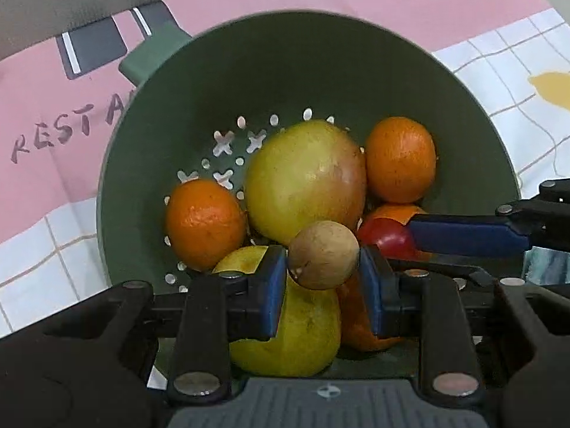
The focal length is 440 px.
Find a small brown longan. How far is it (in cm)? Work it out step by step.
Location: (323, 256)
Edges: (323, 221), (323, 290)
Apparent size = 290 − 221 = 69 px
Real size ≈ 2.3 cm
Distance = focal length × real size / apparent size = 440 × 2.3 / 69 = 14.7 cm
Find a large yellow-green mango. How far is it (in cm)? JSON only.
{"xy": [304, 187], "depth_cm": 20.0}
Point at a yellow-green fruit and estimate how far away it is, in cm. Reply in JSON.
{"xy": [290, 336], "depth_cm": 14.9}
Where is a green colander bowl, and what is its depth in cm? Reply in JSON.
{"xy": [301, 51], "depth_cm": 22.4}
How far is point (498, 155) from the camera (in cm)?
22.0
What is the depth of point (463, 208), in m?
0.24
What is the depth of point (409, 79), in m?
0.24
